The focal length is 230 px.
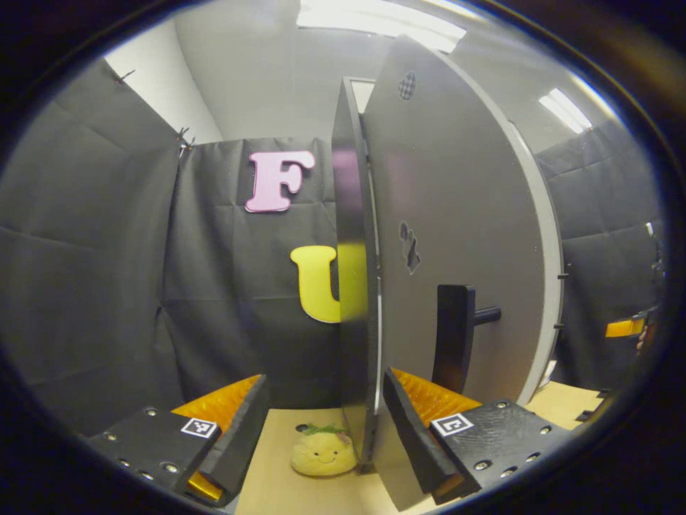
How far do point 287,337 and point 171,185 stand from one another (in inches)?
34.48

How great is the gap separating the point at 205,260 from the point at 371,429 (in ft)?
2.689

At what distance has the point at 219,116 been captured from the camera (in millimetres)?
1614

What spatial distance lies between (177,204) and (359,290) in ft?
2.875

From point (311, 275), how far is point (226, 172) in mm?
630

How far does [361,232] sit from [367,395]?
305 millimetres

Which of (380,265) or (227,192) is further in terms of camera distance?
(227,192)

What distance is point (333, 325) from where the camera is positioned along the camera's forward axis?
81.5cm

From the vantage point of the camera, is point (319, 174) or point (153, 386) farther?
point (319, 174)

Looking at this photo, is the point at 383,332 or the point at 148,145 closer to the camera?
the point at 383,332

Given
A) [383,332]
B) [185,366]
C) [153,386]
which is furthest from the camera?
[185,366]

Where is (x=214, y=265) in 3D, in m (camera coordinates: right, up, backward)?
(-0.486, -0.035, -0.764)

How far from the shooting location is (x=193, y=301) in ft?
2.341

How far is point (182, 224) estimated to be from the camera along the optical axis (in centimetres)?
75.3

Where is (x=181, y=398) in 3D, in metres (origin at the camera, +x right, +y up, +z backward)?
(-0.610, -0.638, -0.556)

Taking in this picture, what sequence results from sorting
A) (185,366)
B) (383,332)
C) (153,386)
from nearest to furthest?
(383,332) → (153,386) → (185,366)

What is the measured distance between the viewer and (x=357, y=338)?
1.285ft

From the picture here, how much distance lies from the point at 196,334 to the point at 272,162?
864mm

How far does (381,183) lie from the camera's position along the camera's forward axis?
1.079ft

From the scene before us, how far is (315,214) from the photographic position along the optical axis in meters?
0.875

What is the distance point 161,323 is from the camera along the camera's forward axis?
0.623 metres

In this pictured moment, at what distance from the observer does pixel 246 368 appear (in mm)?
720

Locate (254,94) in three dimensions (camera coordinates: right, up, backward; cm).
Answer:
(-75.9, 175.0, -148.3)
